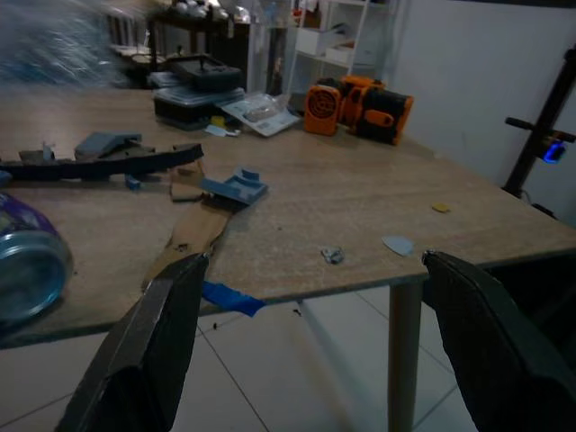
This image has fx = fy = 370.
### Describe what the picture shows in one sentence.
A gripper's two dark fingers frame a cluttered wooden table holding a can, scraps, small pieces and orange-and-black equipment, with a white tiled floor below.

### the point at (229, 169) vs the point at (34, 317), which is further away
The point at (229, 169)

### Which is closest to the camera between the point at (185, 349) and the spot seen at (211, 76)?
The point at (185, 349)

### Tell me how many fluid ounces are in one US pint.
16 US fluid ounces

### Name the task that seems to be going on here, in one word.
Tidying

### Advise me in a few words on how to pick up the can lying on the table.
Grip its sides gently to avoid denting.

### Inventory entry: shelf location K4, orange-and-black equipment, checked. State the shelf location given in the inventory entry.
The shelf location is K4.

